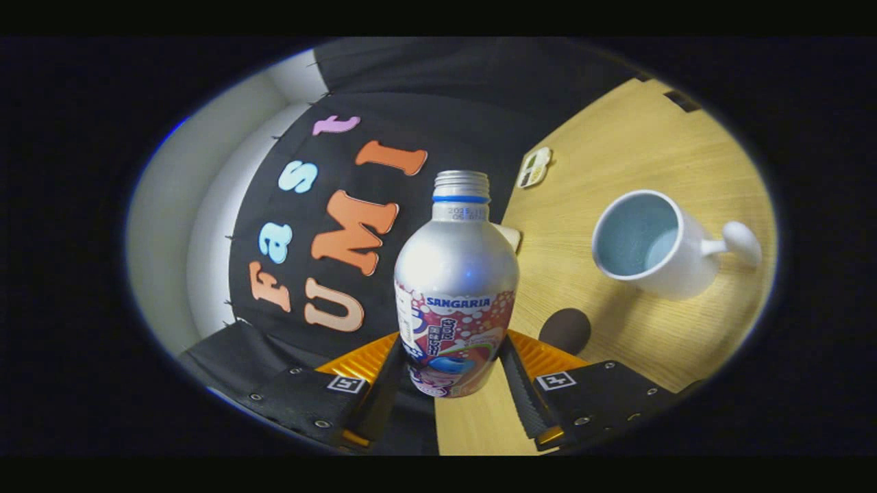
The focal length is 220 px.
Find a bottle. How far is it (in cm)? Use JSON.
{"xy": [455, 287], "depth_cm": 8.9}
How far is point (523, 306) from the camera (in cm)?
36.9
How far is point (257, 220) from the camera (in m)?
0.812
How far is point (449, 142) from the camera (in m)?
0.768
